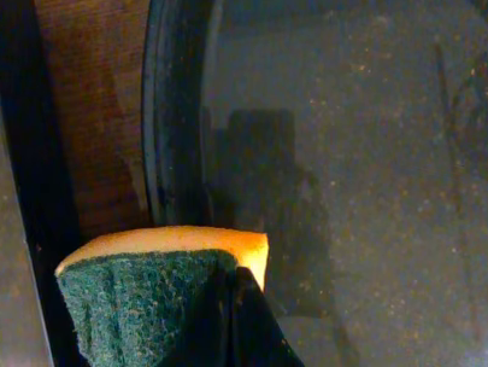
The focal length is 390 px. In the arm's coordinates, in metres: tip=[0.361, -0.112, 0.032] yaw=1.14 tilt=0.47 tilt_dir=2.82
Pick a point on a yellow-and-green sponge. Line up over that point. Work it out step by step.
Yellow-and-green sponge: at (150, 287)
Going straight down, the gripper lands at: (238, 251)
Offset right in the picture ≈ -0.021 m
Offset up in the picture ≈ -0.002 m
Picture right, in the arm's axes = (cos(yaw), sin(yaw)) = (cos(1.14), sin(1.14)) = (0.418, 0.909)
Picture up, in the arm's axes = (-sin(yaw), cos(yaw)) = (-0.909, 0.418)
Move = offset right × picture right + offset up × picture up = -0.021 × (0.418, 0.909) + (-0.002) × (-0.909, 0.418) = (-0.007, -0.020) m
Goal = tip + move = (0.361, -0.112) + (-0.007, -0.020) = (0.354, -0.132) m
Distance to move = √((-0.007)² + (-0.020)²) = 0.021 m
Lined up before the move (within 0.02 m)? 0.021 ≥ 0.02, so no
